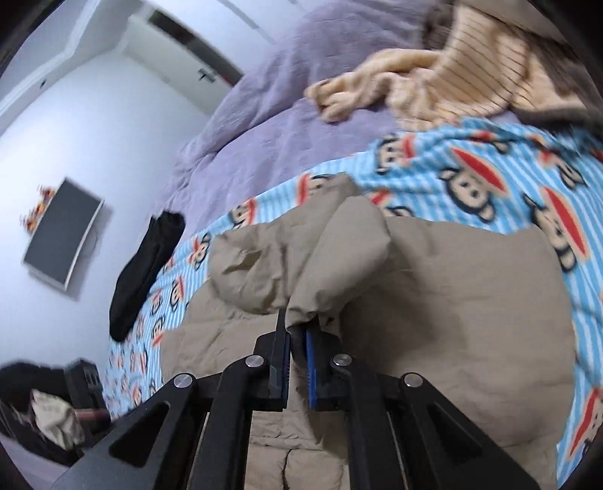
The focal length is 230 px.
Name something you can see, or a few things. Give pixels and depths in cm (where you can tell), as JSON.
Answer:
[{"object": "monitor", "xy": [64, 234]}, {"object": "collar", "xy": [249, 271], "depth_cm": 28.1}]

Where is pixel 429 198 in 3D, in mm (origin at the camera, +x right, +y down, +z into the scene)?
(149, -67, 222)

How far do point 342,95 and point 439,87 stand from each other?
0.19 metres

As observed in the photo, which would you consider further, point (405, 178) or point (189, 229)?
point (189, 229)

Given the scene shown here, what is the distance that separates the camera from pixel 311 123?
0.46 meters

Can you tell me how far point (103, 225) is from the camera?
1324 mm

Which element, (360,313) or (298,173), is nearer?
(360,313)

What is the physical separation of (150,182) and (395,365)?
2.20 meters

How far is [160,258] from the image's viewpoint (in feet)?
1.91

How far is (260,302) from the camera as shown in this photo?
268 millimetres

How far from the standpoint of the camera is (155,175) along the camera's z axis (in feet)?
5.75

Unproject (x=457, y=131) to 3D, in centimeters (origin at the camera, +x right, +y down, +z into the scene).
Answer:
(19.3, -15.1, 19.5)

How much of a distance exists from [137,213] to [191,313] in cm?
174.4

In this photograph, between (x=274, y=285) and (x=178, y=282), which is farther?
(x=178, y=282)

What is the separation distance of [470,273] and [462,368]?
75mm

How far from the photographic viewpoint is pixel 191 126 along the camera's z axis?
2.15 meters

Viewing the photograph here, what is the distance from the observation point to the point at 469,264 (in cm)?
15.1

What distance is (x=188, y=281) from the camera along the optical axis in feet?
1.51
